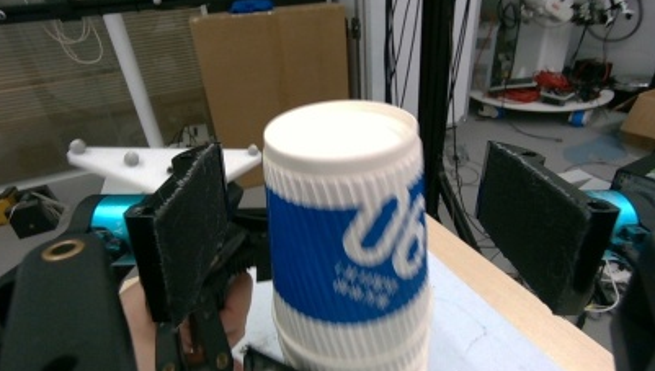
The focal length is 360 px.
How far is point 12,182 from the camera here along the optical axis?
2.22 metres

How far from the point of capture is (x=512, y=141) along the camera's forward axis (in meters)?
2.31

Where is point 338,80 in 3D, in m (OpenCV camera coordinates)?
(0.059, -0.546, 1.852)

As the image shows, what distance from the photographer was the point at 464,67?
211.5 centimetres

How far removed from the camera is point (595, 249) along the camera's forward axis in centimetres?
6.8

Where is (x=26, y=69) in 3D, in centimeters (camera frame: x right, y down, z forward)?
(-175.0, -67.6, 203.5)

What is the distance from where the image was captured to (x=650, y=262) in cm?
6.1

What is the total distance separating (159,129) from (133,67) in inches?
19.20

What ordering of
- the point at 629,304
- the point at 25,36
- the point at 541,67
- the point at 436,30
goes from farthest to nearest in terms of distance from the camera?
the point at 541,67, the point at 25,36, the point at 436,30, the point at 629,304

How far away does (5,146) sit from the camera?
2.14 metres

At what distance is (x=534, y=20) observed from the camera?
241.4 cm

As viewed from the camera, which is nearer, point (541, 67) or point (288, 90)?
point (288, 90)

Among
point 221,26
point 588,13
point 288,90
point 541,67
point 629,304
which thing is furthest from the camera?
point 541,67

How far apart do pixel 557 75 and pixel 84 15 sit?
2.79 metres

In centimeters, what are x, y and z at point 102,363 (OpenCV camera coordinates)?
(-2.8, 2.2, 4.4)

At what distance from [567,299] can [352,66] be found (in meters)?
1.94

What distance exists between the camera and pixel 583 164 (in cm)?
197.7

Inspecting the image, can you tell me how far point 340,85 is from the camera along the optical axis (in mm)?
1866

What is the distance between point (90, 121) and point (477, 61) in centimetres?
274.4

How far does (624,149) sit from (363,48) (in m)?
1.67

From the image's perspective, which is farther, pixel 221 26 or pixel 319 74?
pixel 319 74

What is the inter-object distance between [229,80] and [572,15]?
7.195 feet

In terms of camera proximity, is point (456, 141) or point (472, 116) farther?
point (472, 116)
